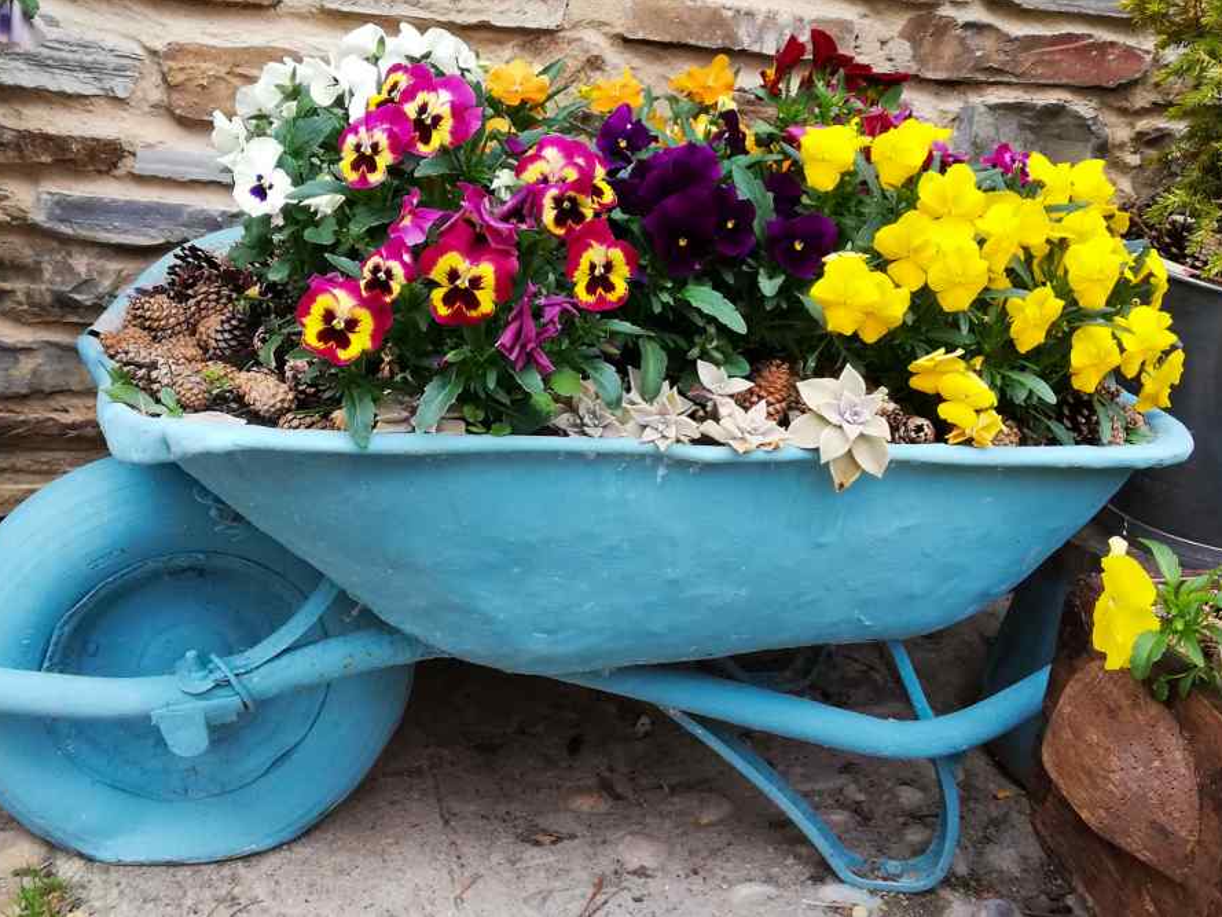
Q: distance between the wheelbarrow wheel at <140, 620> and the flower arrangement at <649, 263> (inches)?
21.7

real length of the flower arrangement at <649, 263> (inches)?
29.9

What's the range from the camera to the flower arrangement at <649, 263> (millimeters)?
1394

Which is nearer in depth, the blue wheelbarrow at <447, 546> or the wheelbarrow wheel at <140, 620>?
blue wheelbarrow

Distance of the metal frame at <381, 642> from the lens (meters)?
1.474

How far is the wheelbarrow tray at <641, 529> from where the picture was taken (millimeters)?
1347

